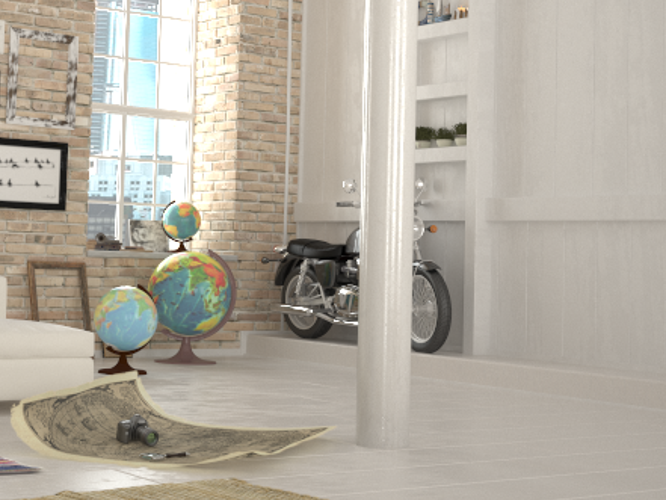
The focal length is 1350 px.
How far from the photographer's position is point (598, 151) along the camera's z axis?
9457 millimetres

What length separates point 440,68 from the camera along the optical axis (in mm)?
10617

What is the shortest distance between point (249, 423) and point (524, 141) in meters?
3.99

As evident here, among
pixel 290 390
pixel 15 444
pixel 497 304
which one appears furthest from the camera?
pixel 497 304

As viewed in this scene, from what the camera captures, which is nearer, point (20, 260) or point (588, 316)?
point (588, 316)

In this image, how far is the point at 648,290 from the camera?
9.13 metres

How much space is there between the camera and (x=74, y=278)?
34.2 ft

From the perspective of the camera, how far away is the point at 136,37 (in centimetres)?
1159

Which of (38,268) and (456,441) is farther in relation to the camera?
(38,268)

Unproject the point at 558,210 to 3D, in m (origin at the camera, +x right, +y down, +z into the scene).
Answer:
(1.54, -0.28, 9.62)

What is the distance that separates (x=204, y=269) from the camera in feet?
33.7

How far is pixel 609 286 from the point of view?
30.7ft

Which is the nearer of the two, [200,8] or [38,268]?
[38,268]

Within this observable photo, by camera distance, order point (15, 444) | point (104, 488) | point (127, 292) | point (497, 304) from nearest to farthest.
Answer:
point (104, 488), point (15, 444), point (127, 292), point (497, 304)

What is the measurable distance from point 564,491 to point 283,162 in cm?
688

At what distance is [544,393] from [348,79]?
3.59 meters

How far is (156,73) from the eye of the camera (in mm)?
11726

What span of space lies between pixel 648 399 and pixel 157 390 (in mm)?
2935

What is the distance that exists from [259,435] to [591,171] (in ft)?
13.5

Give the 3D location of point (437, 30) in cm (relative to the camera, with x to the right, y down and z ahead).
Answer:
(79, -169, 1047)

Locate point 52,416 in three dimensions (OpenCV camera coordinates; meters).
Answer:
(-1.20, 0.71, 5.72)

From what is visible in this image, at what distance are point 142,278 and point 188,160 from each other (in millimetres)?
1505

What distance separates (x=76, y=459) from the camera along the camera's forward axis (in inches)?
209
